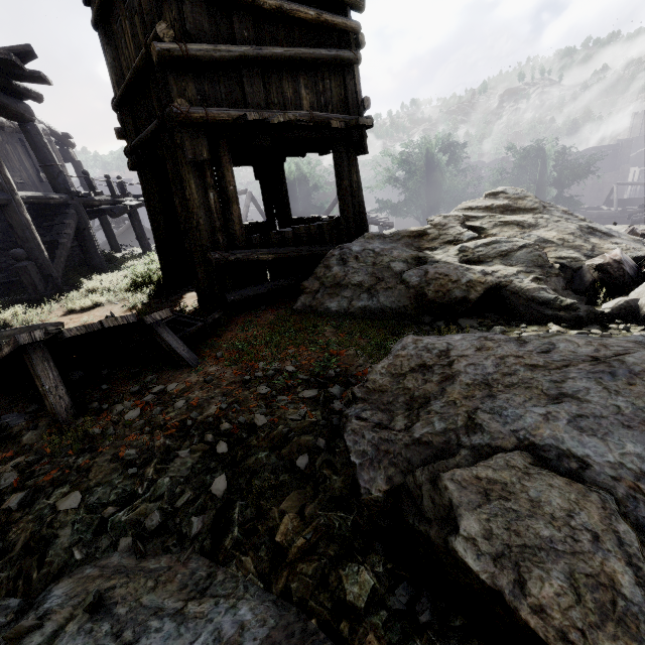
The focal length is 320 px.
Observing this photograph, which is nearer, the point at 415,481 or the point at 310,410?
the point at 415,481

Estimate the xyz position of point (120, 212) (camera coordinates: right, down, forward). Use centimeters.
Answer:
(-752, -411, 1201)

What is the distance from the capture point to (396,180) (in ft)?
113

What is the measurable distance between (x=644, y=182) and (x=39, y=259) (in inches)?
2352

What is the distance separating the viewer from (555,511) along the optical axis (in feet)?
3.62

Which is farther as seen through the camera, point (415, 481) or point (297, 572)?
point (297, 572)

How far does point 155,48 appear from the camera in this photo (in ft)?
13.3

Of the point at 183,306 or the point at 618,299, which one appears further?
the point at 183,306

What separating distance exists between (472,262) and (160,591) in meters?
4.70

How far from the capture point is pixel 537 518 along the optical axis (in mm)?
1104

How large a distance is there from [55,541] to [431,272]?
4380mm

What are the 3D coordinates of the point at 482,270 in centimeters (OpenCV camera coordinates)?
(210, -68, 424)

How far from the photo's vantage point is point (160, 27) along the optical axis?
4102 mm

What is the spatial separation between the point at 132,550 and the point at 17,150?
1465 cm

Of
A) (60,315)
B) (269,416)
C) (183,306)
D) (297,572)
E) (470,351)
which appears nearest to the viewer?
(297,572)

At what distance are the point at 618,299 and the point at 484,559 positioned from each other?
4.02m

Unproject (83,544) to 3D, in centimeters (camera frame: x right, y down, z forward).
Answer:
(-151, 140, 203)

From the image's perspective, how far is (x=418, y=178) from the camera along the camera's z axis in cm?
3478

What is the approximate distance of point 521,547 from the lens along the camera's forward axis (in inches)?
41.4

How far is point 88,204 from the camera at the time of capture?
10.1m

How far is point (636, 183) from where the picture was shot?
41.0 m

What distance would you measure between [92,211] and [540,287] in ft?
45.2

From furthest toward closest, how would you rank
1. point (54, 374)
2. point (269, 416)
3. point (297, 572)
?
point (54, 374) > point (269, 416) > point (297, 572)
